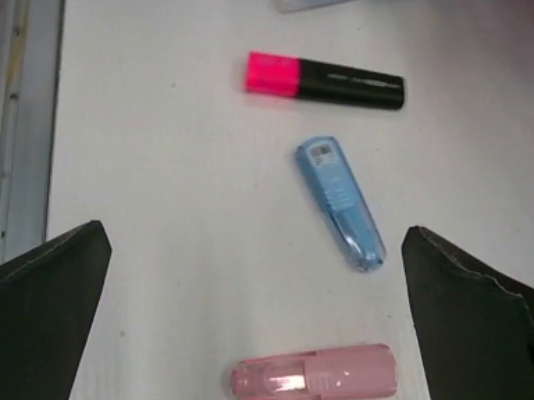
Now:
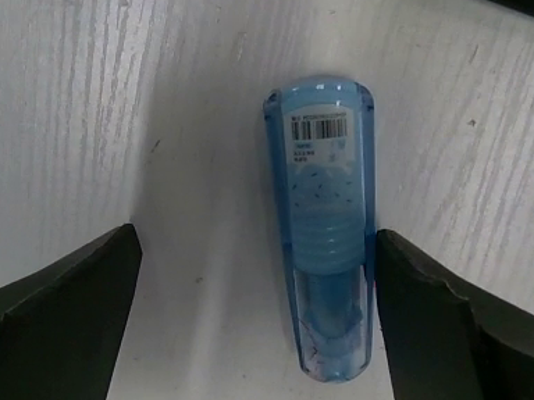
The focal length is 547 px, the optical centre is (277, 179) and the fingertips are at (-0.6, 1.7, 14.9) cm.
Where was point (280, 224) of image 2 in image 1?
[317, 198]
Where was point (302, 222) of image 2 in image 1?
[329, 189]
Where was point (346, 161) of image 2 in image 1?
[336, 160]
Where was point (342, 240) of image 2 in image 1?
[348, 193]
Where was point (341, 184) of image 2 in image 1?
[337, 169]
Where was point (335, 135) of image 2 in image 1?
[328, 152]
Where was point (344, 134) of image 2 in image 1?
[330, 151]
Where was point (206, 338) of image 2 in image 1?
[300, 275]
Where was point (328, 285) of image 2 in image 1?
[349, 212]
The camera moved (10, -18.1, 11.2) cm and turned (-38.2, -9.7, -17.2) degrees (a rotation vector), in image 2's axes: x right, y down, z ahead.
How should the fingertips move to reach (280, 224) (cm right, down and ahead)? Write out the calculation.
Same point in image 1: (317, 198)
Lens distortion: small
With the camera's turn undone = (317, 198) rotated by (38.2, 9.7, 17.2) degrees = (492, -188)
Parallax in y = -188 - 224 = -412 px
Pixels from centre = -188 - 179 = -367 px
Depth = (focal length * move down - pixels from centre * move ahead) / parallax = (547 * (-18.1) - (-367) * 11.2) / (-412) = (-9900.7 - (-4110.4)) / (-412) = -5790.3 / (-412) = 14.1 cm
Right of the camera = (x - centre x) * depth / focal length = (280 - 277) * 14.1 / 547 = 0.1 cm
Down from the camera = (y - centre y) * depth / focal length = (224 - 179) * 14.1 / 547 = 1.2 cm
Offset = (right, down, depth) - fingertips = (0.1, 1.2, 14.1) - (-0.6, 1.7, 14.9) = (0.7, -0.5, -0.8) cm
If I closed now, would that point be between the fingertips? yes
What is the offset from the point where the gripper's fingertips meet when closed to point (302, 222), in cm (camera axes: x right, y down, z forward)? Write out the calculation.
Same point in image 1: (329, 189)
Lens distortion: small
With the camera's turn undone = (329, 189) rotated by (38.2, 9.7, 17.2) degrees = (512, -197)
Parallax in y = -197 - 222 = -419 px
Pixels from centre = -197 - 179 = -376 px
Depth = (focal length * move down - pixels from centre * move ahead) / parallax = (547 * (-18.1) - (-376) * 11.2) / (-419) = (-9900.7 - (-4211.2)) / (-419) = -5689.5 / (-419) = 13.6 cm
Right of the camera = (x - centre x) * depth / focal length = (302 - 277) * 13.6 / 547 = 0.6 cm
Down from the camera = (y - centre y) * depth / focal length = (222 - 179) * 13.6 / 547 = 1.1 cm
Offset = (right, down, depth) - fingertips = (0.6, 1.1, 13.6) - (-0.6, 1.7, 14.9) = (1.2, -0.6, -1.3) cm
If I closed now, would that point be between the fingertips? maybe
